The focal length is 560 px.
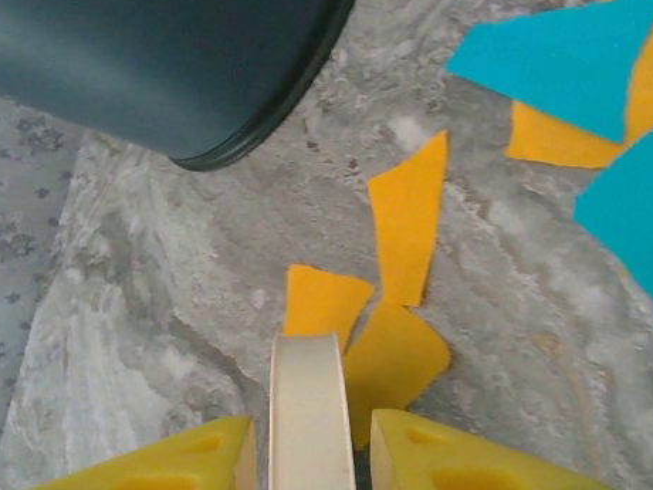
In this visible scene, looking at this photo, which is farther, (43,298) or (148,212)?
(43,298)

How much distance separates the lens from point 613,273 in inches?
6.42

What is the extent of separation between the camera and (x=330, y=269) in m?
0.250

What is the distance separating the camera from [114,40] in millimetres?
241

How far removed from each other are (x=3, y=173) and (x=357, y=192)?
46.0 centimetres

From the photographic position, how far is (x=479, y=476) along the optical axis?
71 mm

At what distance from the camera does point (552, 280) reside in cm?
17.5

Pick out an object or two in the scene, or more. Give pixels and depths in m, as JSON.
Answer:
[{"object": "grey-beige marble-veined table", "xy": [534, 357], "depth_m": 0.175}, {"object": "dark blue-grey round bin", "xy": [107, 0], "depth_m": 0.226}]

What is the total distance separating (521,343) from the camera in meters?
0.179

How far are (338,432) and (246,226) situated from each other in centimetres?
22.6

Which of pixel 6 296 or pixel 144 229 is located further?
pixel 6 296

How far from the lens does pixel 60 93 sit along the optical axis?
267 mm

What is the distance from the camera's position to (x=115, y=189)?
457 mm

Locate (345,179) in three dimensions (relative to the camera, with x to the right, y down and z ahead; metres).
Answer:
(0.009, -0.030, 0.254)

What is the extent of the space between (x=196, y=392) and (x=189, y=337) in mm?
34

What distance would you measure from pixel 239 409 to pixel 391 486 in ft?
0.736

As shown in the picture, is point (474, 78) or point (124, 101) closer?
point (474, 78)

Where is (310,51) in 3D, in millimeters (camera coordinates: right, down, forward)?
(-8, -98, 278)
